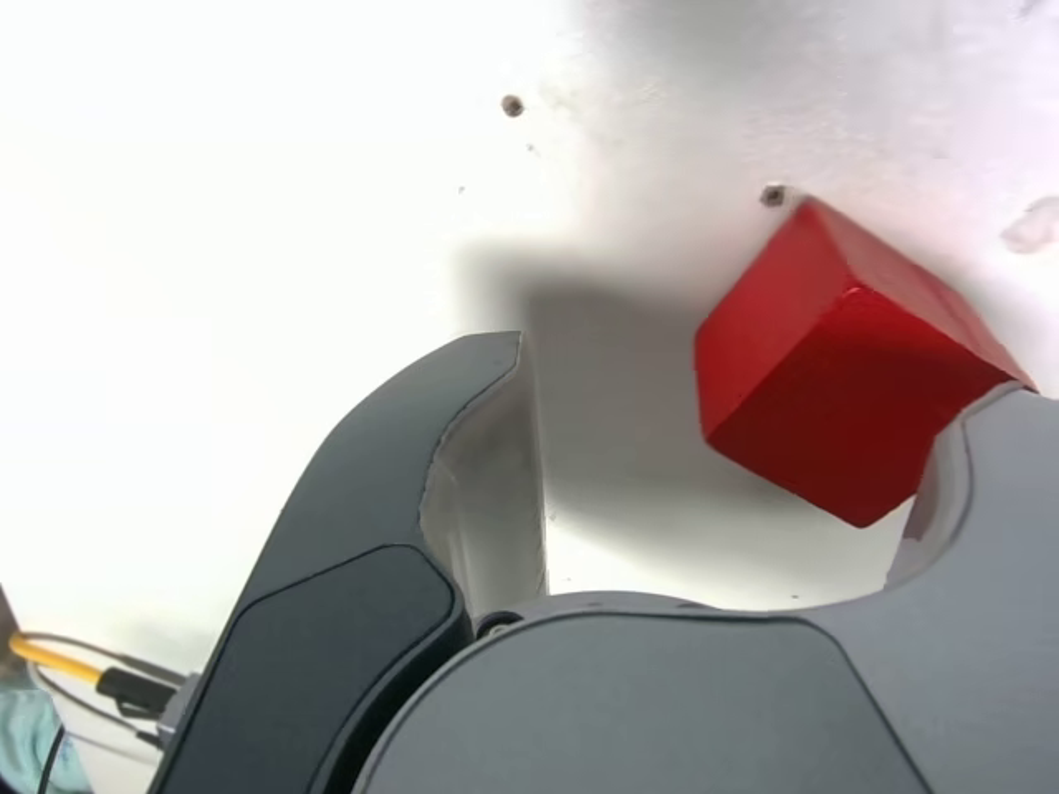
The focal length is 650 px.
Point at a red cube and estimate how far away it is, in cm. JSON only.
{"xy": [843, 381], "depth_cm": 10.5}
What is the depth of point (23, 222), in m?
0.183
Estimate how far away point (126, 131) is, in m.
0.157
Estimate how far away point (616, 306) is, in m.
0.152
